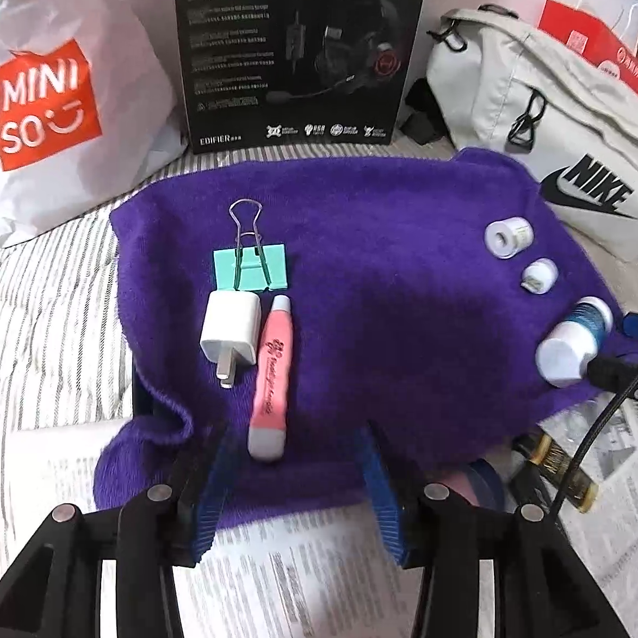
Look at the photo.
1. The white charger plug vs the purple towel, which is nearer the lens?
the white charger plug
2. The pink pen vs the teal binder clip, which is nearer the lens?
the pink pen
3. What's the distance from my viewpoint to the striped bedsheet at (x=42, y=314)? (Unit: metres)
0.19 meters
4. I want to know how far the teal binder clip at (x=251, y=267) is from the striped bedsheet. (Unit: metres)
0.16 meters
